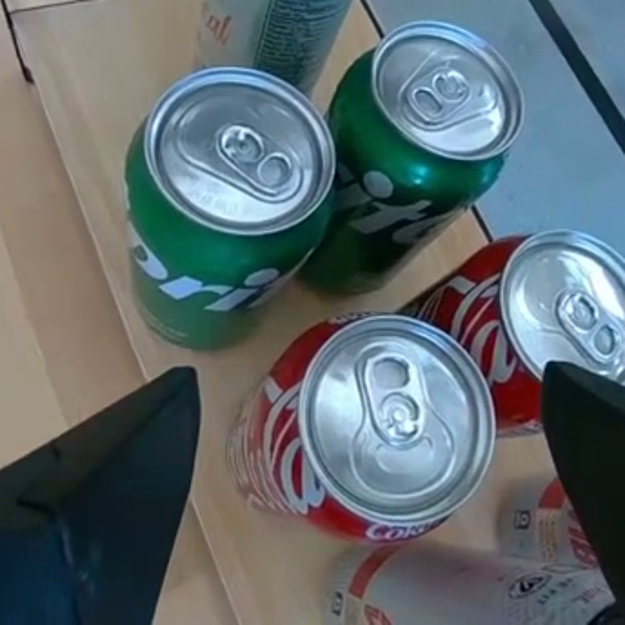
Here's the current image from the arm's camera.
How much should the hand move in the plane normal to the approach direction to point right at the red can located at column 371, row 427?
right by 0.6 centimetres, down by 3.0 centimetres
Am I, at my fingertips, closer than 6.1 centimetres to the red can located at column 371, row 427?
yes
